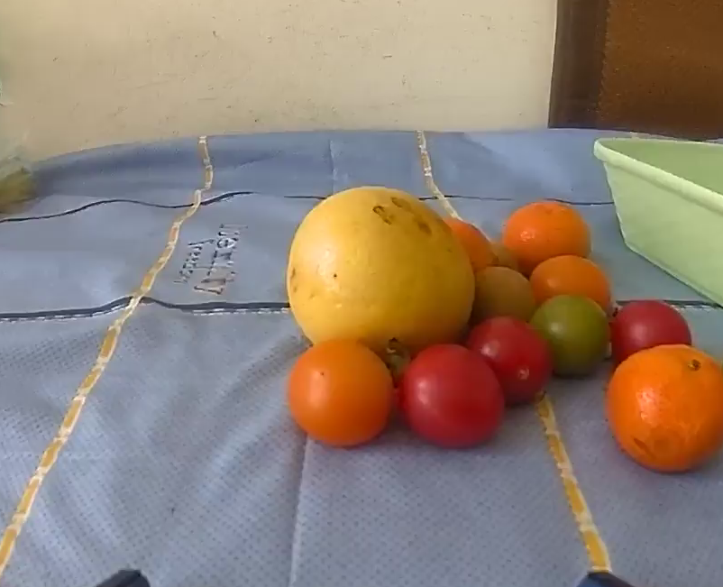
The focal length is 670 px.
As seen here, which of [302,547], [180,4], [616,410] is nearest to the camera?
[302,547]

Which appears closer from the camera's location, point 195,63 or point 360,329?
point 360,329

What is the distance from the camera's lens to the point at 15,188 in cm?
46.0

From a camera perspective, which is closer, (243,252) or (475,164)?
(243,252)

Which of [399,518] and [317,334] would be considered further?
[317,334]

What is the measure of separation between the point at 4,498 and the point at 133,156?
1.186 feet

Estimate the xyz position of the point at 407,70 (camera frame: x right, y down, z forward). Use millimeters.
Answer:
(34, -171, 493)

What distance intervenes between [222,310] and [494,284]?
4.35 inches

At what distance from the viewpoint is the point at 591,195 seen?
455 millimetres

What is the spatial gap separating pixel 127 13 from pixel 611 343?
42.2cm

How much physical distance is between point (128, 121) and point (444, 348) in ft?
1.30

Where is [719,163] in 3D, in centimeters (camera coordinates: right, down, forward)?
(22.7, -9.3, 38.6)

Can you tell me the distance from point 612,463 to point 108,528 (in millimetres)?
146

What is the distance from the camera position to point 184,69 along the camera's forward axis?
1.588 ft

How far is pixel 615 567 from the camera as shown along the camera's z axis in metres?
0.15

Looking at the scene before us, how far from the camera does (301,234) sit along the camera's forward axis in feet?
0.73

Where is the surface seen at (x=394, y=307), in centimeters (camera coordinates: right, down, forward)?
(1.0, 0.4, 20.6)

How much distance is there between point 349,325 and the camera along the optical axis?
208 mm

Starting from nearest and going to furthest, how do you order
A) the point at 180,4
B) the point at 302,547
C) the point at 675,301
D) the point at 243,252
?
the point at 302,547 → the point at 675,301 → the point at 243,252 → the point at 180,4

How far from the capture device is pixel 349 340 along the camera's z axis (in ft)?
0.67

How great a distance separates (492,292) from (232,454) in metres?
0.11

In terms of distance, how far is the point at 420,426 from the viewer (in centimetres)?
19.0

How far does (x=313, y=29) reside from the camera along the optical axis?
477 mm
